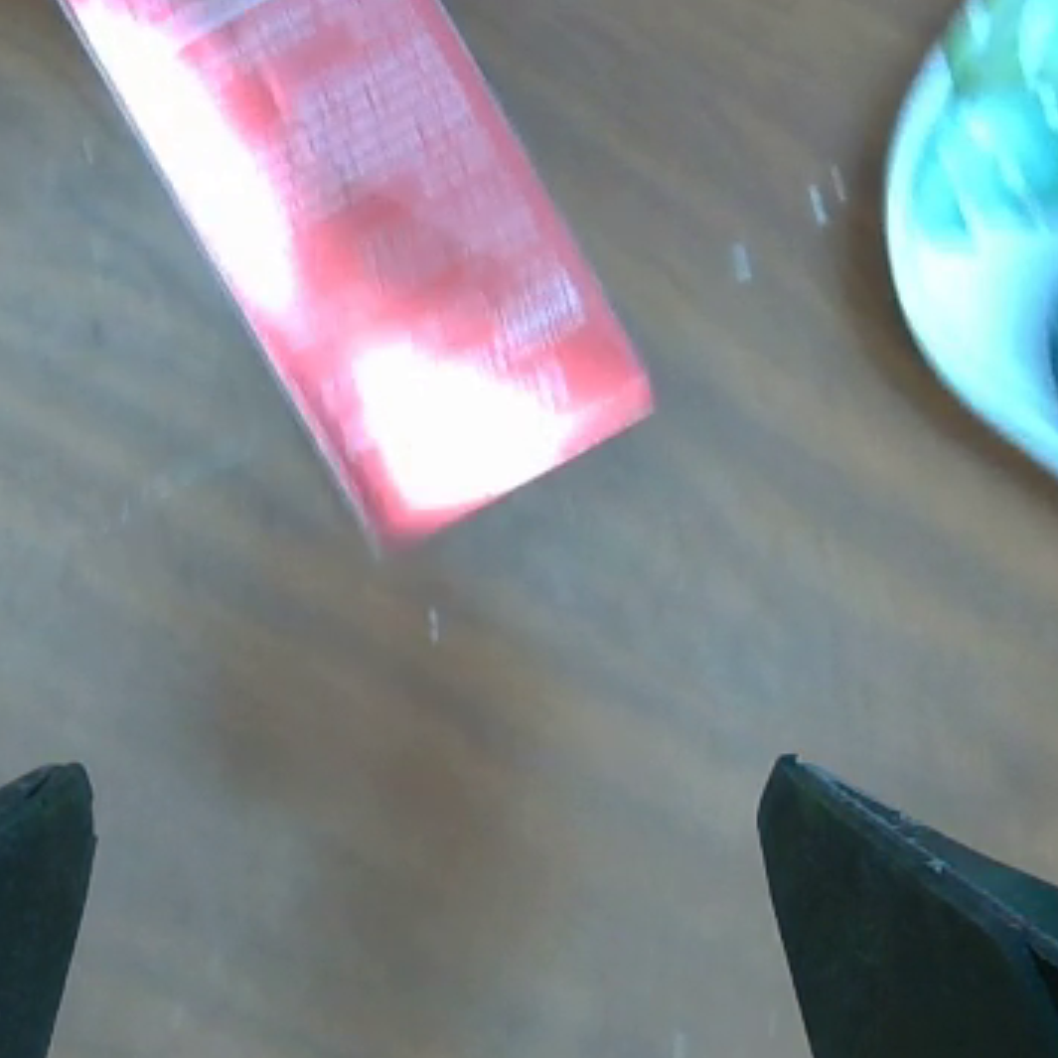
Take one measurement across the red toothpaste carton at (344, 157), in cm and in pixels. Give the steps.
True size ≈ 5.5 cm
Edges: (202, 240), (480, 78)
Size in the image = √((480 - 202)² + (240 - 78)²) = 322 px
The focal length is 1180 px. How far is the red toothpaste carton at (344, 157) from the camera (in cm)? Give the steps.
Distance = focal length · true size / size in the image = 1180 · 5.5 / 322 = 20.2 cm
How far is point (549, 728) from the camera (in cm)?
24.7
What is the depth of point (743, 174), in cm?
24.0
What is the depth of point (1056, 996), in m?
0.078
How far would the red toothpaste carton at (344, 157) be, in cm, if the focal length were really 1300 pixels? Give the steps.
Distance = focal length · true size / size in the image = 1300 · 5.5 / 322 = 22.2 cm
